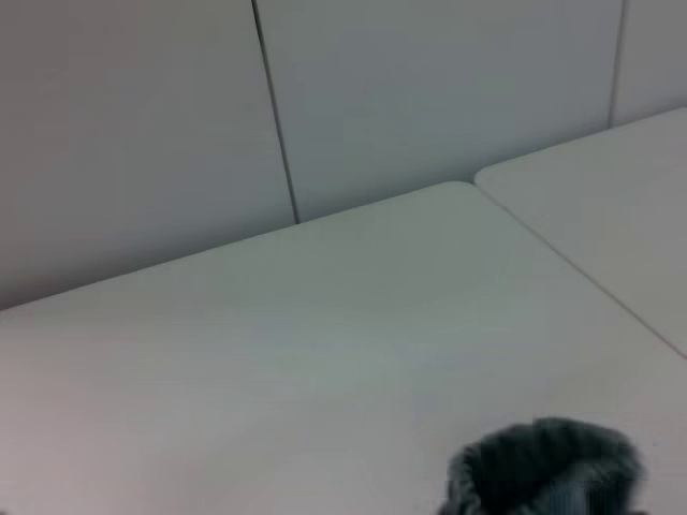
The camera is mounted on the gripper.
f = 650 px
Q1. Give me the range from the camera to the pale panelled wall @ 430,97. [inches] Just the number.
A1. 26.2

Q2. Distance from camera to the spot at pixel 369,94: does it exceed 18 in? Write 1 for yes and 0 for no.
A2. 1

Q3. Need the closer of the waist @ 547,468 and the spot at pixel 301,121 to the camera.
A3. waist @ 547,468

